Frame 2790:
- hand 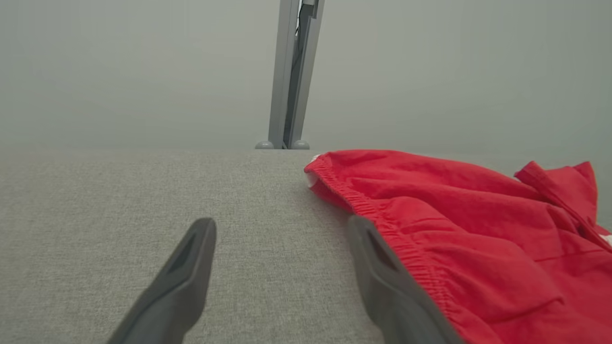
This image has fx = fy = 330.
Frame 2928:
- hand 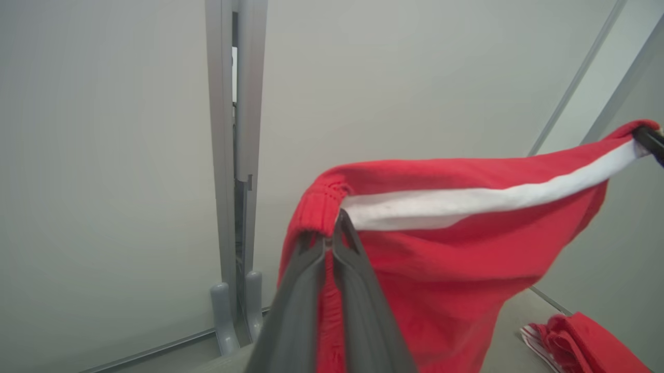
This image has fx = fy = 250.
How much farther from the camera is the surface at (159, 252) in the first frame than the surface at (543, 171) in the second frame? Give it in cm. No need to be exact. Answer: 5 cm.
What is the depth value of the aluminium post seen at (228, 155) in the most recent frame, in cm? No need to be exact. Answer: About 42 cm.
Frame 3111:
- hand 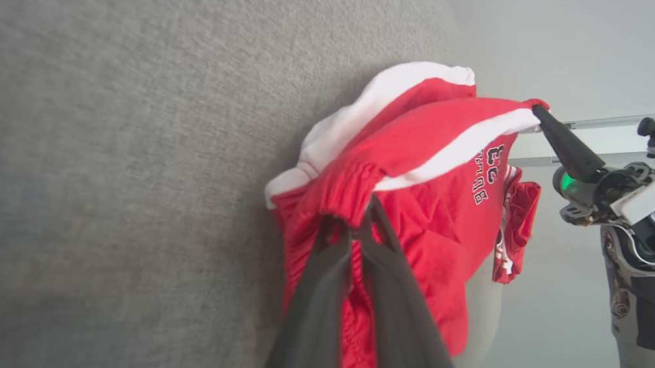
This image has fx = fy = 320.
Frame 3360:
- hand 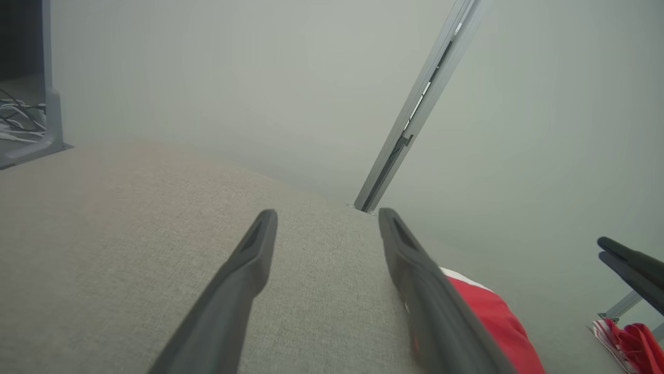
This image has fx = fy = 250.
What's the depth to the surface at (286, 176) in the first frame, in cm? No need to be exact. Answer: About 32 cm.
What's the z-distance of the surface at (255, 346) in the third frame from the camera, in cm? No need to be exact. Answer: About 13 cm.
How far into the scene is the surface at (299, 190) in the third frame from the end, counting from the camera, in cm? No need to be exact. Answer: About 54 cm.
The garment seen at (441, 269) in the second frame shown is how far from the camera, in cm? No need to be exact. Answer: About 15 cm.
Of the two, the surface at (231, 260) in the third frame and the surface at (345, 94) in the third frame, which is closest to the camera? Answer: The surface at (231, 260) in the third frame.
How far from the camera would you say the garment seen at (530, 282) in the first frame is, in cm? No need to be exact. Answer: About 16 cm.
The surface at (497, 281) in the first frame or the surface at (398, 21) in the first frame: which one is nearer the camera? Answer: The surface at (497, 281) in the first frame.
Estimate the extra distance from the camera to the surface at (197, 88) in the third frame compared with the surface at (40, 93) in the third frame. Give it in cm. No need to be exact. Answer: About 3 cm.
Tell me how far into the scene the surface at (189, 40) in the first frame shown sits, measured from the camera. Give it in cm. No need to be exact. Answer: About 55 cm.
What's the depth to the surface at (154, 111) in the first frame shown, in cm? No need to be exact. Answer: About 60 cm.
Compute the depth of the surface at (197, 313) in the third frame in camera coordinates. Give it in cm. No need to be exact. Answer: About 11 cm.
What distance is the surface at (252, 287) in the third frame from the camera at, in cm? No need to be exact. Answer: About 13 cm.
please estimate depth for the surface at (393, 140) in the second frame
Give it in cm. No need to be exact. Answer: About 59 cm.
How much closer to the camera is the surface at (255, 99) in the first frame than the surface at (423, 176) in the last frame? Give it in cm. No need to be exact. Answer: 13 cm.
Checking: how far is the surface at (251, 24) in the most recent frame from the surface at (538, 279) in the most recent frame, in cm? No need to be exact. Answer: About 119 cm.
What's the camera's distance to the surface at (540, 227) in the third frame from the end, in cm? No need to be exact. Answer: About 16 cm.
